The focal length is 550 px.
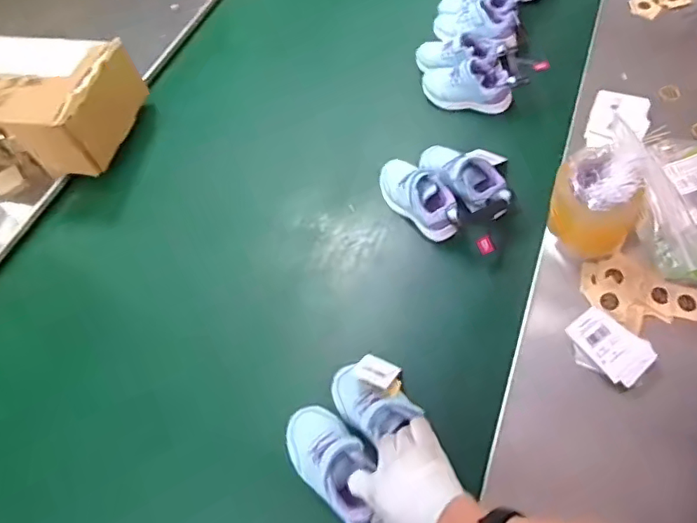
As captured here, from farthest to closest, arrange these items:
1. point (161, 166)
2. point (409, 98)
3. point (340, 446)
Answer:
1. point (409, 98)
2. point (161, 166)
3. point (340, 446)

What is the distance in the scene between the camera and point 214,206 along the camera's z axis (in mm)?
1117

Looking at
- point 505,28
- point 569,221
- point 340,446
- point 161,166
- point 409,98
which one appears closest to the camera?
point 340,446

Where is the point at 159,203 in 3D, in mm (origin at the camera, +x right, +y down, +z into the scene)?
(-332, -109, 1037)

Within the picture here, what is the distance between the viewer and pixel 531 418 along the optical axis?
0.761 metres

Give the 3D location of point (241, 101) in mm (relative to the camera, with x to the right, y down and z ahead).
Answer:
(-219, -339, 1160)

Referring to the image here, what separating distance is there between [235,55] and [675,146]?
2.812 ft

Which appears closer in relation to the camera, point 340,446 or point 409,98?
point 340,446

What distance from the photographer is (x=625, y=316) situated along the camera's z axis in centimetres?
66.3

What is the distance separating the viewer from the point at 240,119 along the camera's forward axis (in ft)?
3.808

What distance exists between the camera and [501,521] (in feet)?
1.544

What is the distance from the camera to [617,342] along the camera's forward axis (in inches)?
24.93

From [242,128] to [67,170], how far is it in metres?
0.355

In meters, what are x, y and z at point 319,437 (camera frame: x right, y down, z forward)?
(-0.028, 0.198, 0.669)

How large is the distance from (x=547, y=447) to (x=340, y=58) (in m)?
0.900

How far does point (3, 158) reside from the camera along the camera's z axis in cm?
92.5

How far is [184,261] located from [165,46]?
403mm

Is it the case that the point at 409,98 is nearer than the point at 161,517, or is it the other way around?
the point at 161,517

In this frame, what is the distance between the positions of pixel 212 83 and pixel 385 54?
1.281 feet

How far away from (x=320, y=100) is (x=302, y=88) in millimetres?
46

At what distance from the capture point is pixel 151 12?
1095 mm

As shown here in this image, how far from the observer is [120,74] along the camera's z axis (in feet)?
3.010

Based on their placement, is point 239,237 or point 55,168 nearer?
point 55,168
